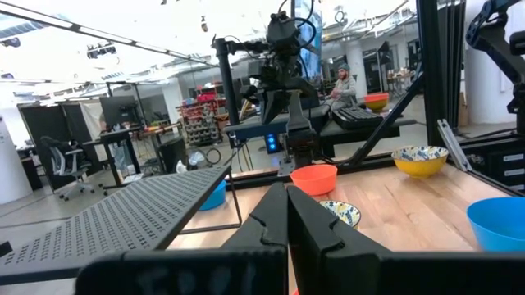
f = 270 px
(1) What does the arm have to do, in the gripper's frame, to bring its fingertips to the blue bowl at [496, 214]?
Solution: Shift 0.289 m to the right, 0.139 m down and 0.195 m forward.
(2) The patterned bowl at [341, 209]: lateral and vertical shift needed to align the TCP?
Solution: Move 0.111 m to the right and 0.179 m down.
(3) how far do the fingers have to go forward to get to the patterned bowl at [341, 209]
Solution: 0.269 m along the approach axis.
